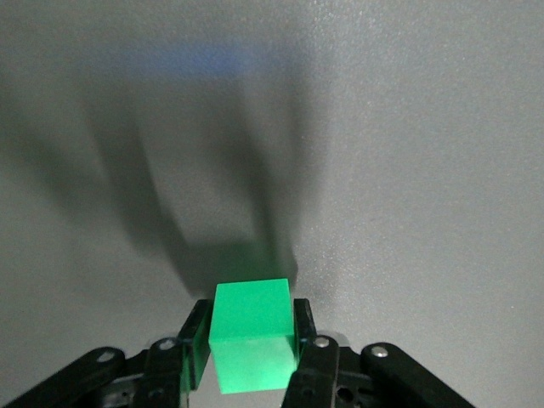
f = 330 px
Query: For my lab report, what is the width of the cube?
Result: It's about 35 mm across.
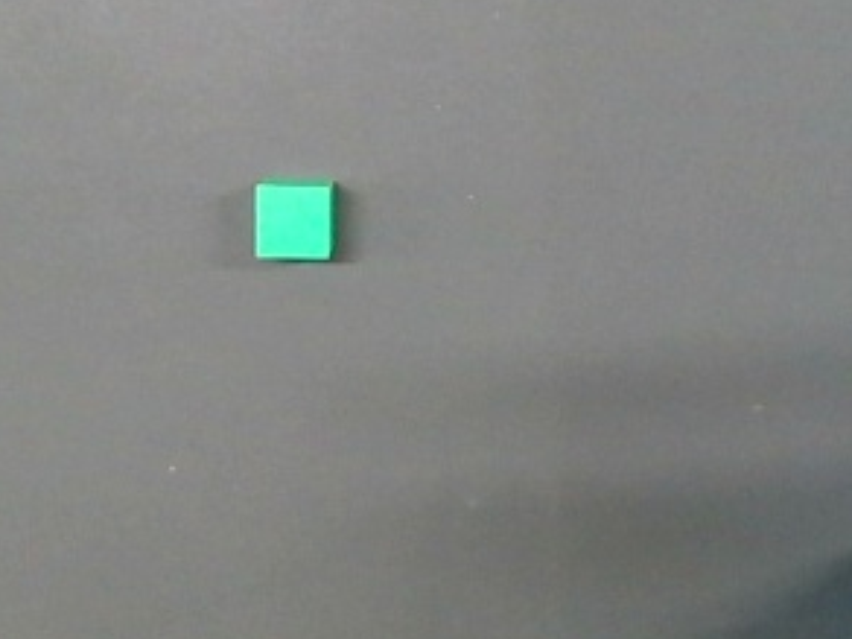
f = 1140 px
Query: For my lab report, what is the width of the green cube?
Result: It's about 43 mm across.
